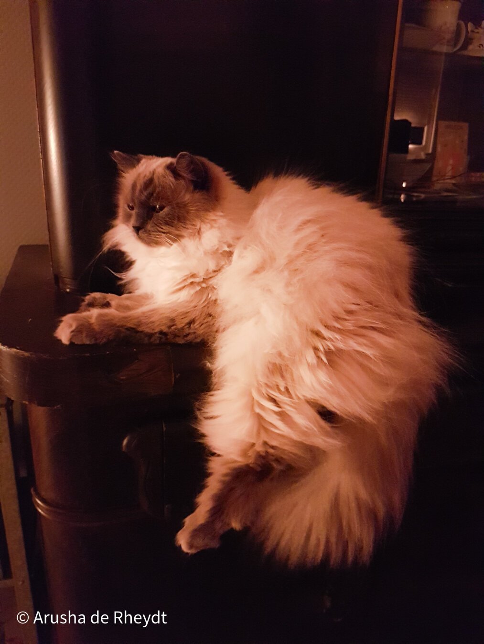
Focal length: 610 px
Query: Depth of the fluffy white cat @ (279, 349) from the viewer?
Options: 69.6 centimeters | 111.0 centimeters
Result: 69.6 centimeters
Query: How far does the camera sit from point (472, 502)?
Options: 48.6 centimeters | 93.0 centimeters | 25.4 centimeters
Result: 93.0 centimeters
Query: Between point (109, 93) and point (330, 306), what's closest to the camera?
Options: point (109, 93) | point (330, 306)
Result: point (330, 306)
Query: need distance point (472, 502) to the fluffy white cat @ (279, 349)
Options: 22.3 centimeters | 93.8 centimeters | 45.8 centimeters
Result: 45.8 centimeters
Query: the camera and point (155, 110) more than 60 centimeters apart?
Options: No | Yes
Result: Yes
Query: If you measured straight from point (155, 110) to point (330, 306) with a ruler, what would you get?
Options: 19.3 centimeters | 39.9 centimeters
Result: 39.9 centimeters
